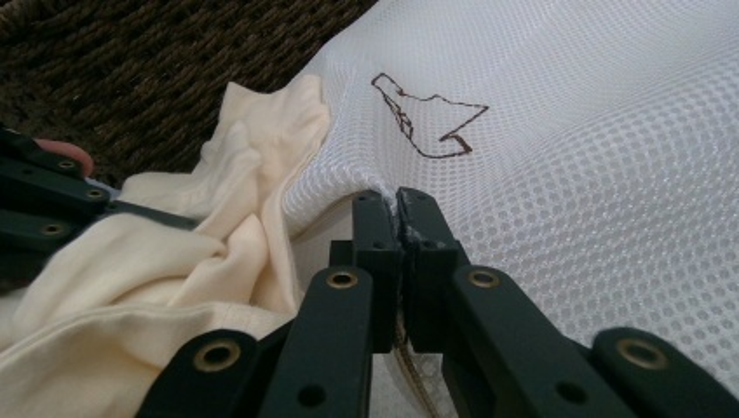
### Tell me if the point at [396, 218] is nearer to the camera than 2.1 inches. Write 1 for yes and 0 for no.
0

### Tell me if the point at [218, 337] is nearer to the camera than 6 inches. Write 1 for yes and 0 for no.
1

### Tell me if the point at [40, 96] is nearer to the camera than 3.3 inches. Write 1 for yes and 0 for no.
0

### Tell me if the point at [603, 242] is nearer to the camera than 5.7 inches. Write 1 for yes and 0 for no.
1

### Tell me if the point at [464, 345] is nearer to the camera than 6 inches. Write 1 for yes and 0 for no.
1

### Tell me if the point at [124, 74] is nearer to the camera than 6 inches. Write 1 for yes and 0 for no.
0

